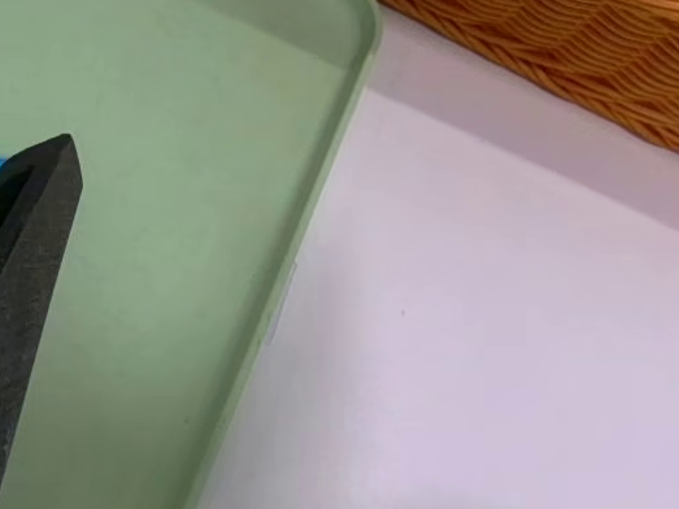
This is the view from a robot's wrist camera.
Check: the point at <338, 487> nearer than 400 mm to camera? Yes or no? -> yes
So how far away from us is the point at <321, 4> in this picture, in millimetres? Number only. -> 329
I need to know: is the point at <35, 448> over 380 mm from the camera? Yes or no? -> no
Estimate depth: the point at <364, 265>. Give it in millimetres. Number only. -> 283
which one closer to camera, the point at <91, 292> or the point at <508, 309>? -> point at <91, 292>
In this photo, does the point at <451, 149> lie less than 490 mm from the point the shot was taken from? Yes or no? -> yes
How far is the point at <451, 149> away from the point at <508, 309>, in millimetres? Number only. -> 66
I need the actual distance from the point at <35, 448> to the point at <321, 4>, not the on-screen one. Give it in millimetres. Number only. -> 198
